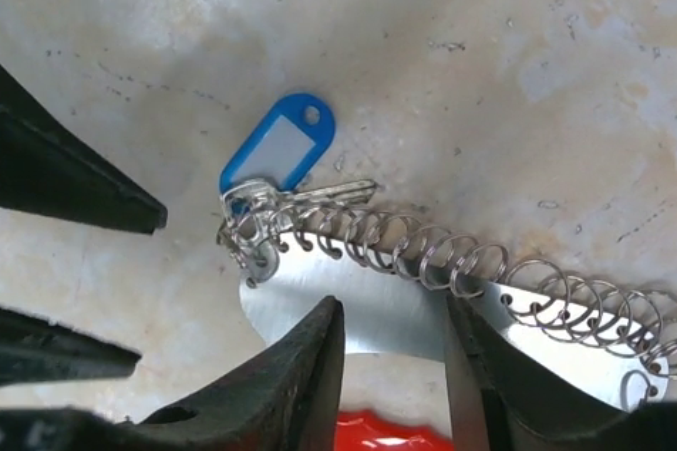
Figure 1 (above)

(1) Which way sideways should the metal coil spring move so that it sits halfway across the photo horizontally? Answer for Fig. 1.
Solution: Left.
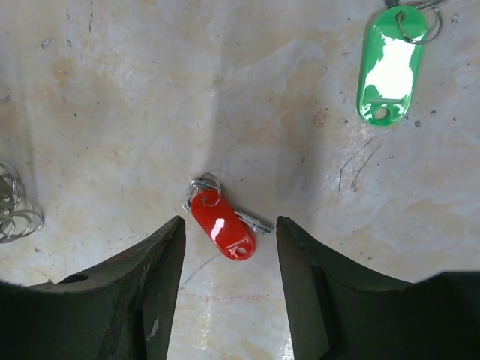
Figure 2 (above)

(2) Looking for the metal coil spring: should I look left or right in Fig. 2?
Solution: Left.
